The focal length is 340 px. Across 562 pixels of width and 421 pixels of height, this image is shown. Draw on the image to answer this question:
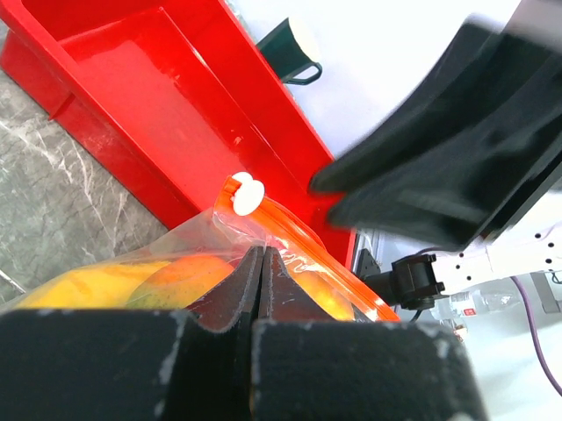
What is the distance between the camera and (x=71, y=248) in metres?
0.282

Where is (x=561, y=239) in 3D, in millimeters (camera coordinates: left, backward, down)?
(-371, -447, 35)

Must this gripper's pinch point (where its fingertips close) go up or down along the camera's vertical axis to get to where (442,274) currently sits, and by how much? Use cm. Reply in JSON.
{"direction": "down", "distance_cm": 7.8}

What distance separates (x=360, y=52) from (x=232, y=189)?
648 millimetres

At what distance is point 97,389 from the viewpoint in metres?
0.029

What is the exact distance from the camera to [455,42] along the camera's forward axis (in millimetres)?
175

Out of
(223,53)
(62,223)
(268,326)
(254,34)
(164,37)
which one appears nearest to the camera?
(268,326)

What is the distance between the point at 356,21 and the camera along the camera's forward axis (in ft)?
2.126

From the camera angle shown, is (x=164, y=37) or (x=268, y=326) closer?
(x=268, y=326)

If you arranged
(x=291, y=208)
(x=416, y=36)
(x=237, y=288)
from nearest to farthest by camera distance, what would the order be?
(x=237, y=288)
(x=291, y=208)
(x=416, y=36)

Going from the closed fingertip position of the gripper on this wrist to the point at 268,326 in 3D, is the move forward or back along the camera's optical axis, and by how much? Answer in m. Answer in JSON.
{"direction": "back", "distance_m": 0.116}

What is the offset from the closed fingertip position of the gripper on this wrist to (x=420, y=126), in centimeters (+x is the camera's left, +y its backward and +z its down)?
(-7.9, -2.9, -6.2)

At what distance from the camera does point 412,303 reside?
56.3cm

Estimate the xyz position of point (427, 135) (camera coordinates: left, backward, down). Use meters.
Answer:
(-0.079, -0.183, -0.042)

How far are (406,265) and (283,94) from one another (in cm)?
34.0

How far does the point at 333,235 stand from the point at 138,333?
516 millimetres

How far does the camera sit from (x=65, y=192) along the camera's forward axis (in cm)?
29.3

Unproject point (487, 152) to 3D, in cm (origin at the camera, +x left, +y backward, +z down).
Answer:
(-8.9, -14.6, -2.6)

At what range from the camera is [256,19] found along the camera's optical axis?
2.285ft

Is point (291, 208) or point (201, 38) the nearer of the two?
point (201, 38)

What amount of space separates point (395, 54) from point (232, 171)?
0.426 m

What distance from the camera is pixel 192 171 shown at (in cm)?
41.6

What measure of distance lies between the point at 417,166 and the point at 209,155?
336mm

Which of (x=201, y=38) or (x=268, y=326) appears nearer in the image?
(x=268, y=326)

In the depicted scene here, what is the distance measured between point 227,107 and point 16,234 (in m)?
0.334

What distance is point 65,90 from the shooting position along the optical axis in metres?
0.269

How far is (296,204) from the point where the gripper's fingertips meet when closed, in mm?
426
